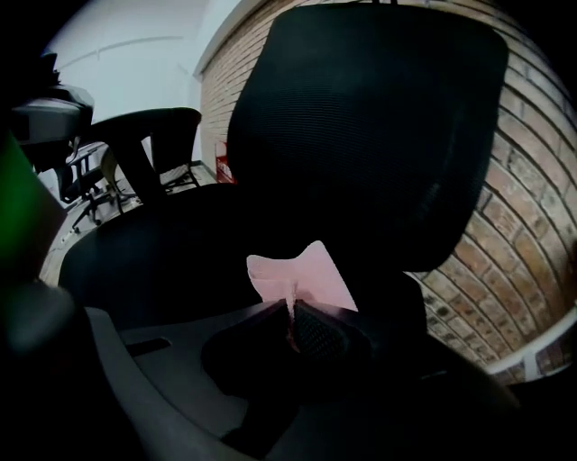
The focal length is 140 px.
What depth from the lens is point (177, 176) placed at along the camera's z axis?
538 mm

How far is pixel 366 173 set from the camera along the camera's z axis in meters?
0.161

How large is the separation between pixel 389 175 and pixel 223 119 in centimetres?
131.2

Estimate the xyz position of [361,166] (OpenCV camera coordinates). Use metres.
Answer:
(0.097, -0.086, 0.161)

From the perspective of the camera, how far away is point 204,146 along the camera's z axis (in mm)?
1533

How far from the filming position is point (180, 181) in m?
0.576

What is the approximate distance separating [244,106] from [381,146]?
264 mm

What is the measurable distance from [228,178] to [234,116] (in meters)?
0.324

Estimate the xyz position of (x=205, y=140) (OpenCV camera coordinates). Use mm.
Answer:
(-1113, -1185, 1431)

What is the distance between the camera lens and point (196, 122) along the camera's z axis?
0.471 metres

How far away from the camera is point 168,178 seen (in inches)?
19.55

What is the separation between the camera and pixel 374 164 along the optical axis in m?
0.151

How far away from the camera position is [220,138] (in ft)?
3.334
